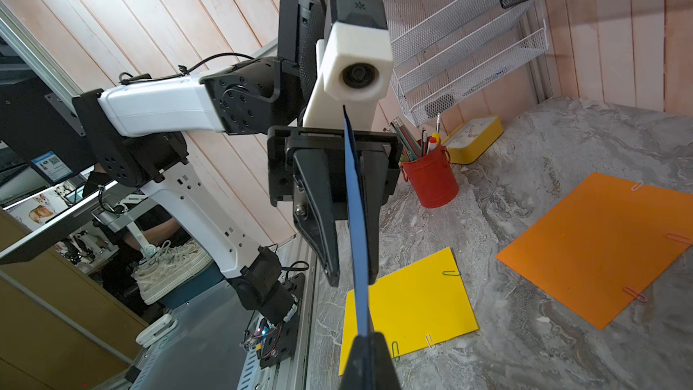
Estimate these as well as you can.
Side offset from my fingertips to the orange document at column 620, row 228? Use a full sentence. The left/right gap between the gripper fingers and the orange document at column 620, row 228 measures 32.3 cm to the right.
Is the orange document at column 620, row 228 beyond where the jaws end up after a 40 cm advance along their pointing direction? no
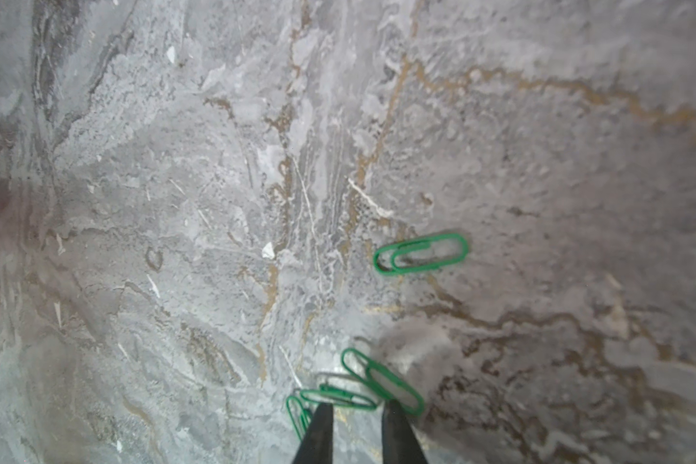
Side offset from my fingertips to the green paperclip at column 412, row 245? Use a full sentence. The left/right gap between the gripper fingers and the green paperclip at column 412, row 245 measures 1.4 cm to the right.
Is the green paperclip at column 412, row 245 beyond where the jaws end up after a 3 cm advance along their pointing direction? no
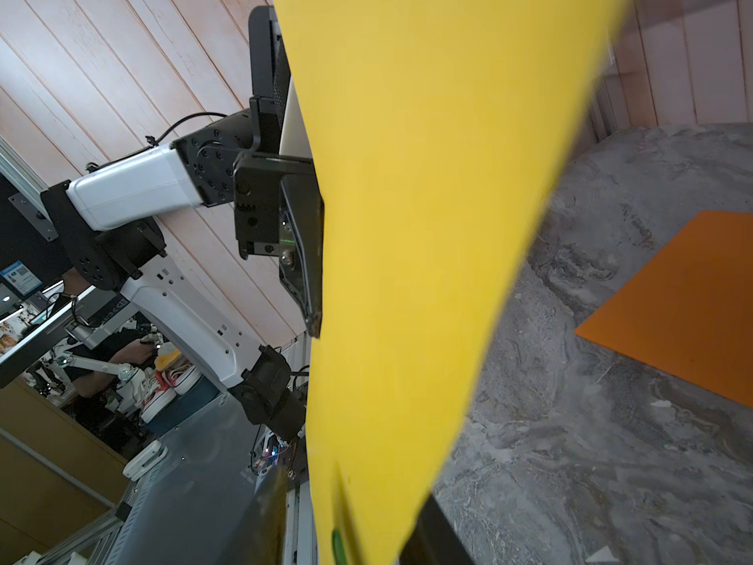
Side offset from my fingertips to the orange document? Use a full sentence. The left/right gap between the gripper fingers and the orange document measures 36.1 cm to the right.
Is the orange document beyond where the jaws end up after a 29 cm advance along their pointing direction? no
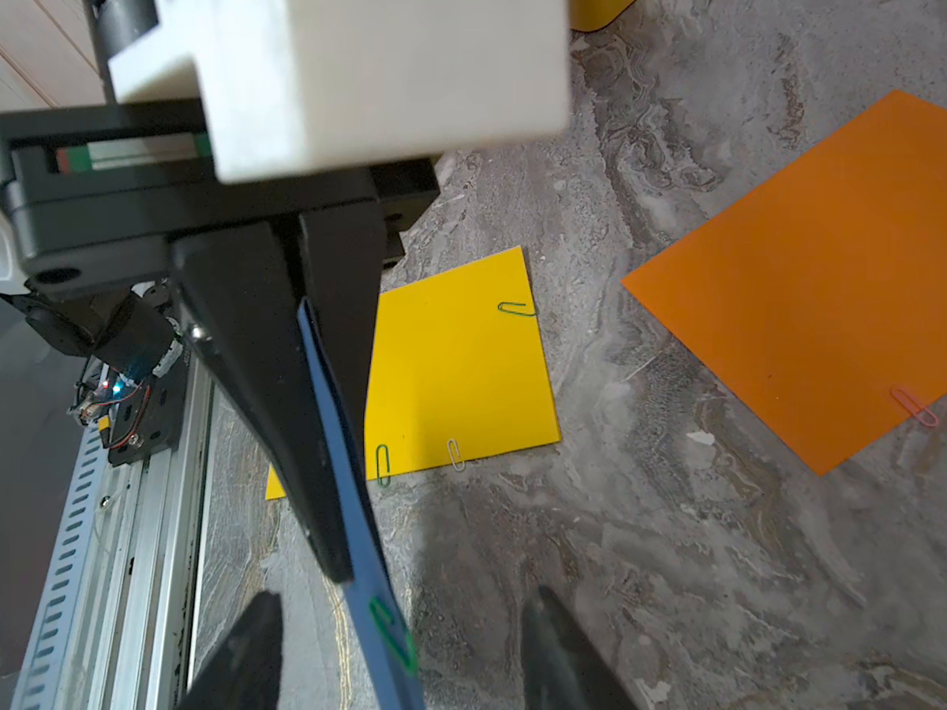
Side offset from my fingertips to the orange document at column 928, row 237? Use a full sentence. The left/right gap between the gripper fingers and the orange document at column 928, row 237 measures 29.1 cm to the right.
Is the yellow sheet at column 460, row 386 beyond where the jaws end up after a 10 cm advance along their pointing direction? yes
